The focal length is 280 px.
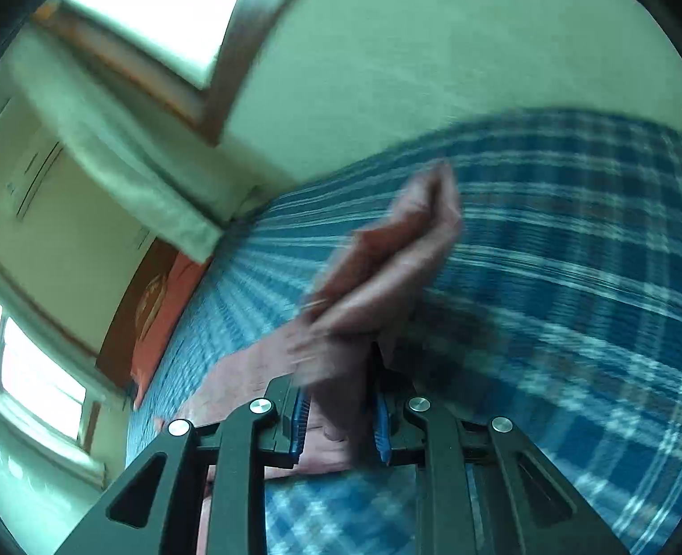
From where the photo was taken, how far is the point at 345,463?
0.511 feet

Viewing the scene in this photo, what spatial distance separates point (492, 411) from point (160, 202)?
0.959 meters

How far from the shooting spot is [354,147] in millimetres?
487

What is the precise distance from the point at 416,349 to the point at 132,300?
2.093 meters

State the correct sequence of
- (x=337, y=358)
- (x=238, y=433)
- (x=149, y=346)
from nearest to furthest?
(x=238, y=433), (x=337, y=358), (x=149, y=346)

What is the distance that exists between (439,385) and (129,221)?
222.8 centimetres

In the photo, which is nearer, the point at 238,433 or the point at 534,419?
the point at 238,433

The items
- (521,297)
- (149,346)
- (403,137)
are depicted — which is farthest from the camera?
(149,346)

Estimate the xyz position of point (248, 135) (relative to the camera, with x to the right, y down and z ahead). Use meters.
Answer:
(-0.242, -0.376, 0.631)

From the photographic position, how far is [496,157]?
22.5cm

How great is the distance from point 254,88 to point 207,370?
0.597 metres

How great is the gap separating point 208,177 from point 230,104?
34.7cm

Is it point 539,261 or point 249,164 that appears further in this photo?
point 249,164

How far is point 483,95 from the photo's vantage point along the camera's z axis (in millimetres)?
256

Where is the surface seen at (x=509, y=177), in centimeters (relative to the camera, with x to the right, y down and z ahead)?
(15.1, -9.1, 20.2)

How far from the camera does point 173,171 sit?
751mm

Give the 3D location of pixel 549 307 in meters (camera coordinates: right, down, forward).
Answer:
(0.125, 0.017, 0.130)

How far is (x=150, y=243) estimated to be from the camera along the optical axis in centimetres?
166.9

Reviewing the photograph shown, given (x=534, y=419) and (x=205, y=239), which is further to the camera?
(x=205, y=239)

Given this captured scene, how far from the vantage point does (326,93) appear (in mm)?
393

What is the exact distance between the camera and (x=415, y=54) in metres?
0.257

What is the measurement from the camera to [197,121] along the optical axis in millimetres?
677

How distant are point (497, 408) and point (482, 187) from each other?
191 mm
